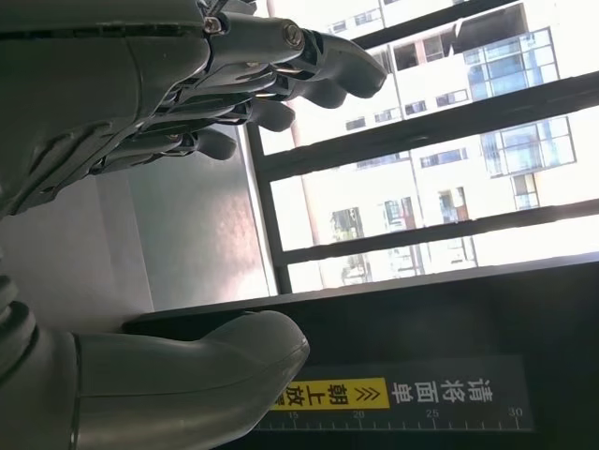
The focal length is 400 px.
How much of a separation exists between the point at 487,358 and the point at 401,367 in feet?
0.16

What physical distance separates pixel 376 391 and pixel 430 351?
0.04 m

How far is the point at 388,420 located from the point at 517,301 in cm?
10.6

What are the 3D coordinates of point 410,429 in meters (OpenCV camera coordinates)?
(0.068, 0.127, 0.253)

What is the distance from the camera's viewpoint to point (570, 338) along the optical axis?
22.8 cm

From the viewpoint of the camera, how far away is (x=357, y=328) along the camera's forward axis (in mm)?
260

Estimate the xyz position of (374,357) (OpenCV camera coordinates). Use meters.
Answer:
(0.047, 0.084, 0.257)

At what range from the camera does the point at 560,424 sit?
230mm

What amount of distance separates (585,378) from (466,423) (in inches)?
2.66

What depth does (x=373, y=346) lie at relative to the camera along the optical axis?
0.26 meters

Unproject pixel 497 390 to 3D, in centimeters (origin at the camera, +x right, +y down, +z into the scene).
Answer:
(11.4, 9.5, 23.8)

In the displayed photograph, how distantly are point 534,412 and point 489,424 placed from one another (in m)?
0.03

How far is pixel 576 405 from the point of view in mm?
228

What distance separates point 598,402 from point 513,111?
208.2cm

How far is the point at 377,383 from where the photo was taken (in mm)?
257

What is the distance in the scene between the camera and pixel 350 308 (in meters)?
0.26

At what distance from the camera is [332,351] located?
0.27m

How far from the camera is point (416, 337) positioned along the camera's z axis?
0.821 ft
